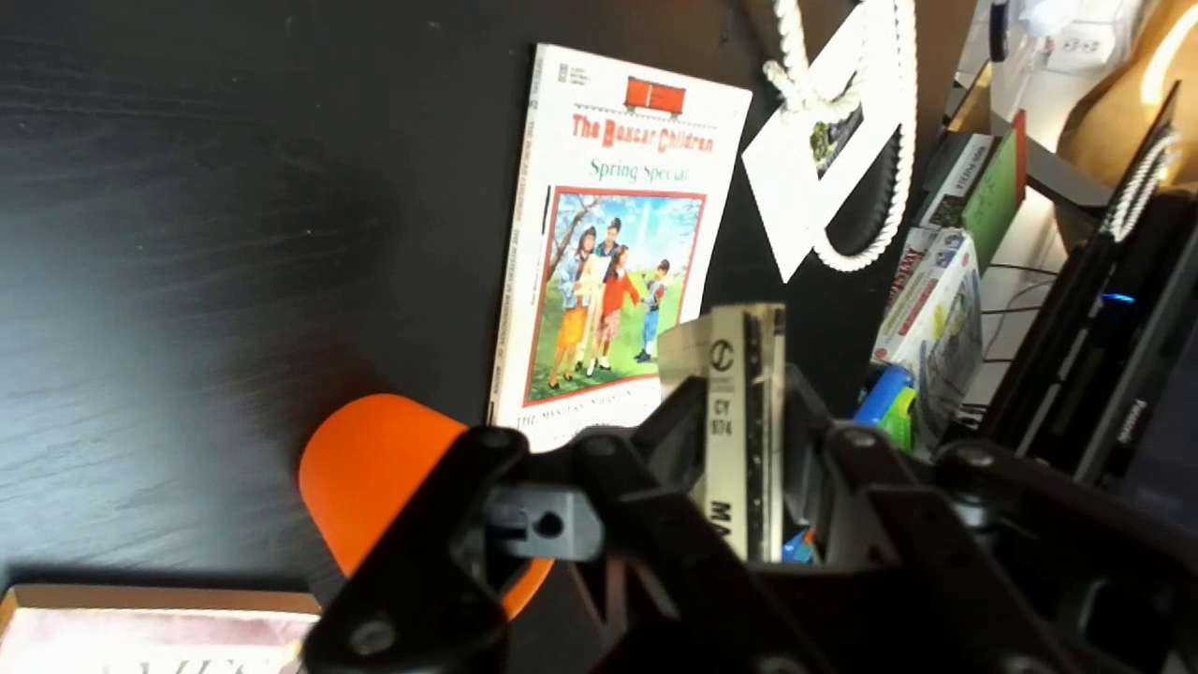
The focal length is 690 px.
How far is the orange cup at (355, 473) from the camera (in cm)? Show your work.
Real span ≈ 5.7 cm
Edge pixels: (316, 524), (413, 400)
Span in the image = √((413 − 316)² + (524 − 400)²) = 157 px
Distance = focal length × real span ÷ span in the image = 690 × 5.7 ÷ 157 = 25.1 cm
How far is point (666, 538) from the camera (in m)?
0.094
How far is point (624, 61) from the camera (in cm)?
31.6
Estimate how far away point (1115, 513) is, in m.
0.105
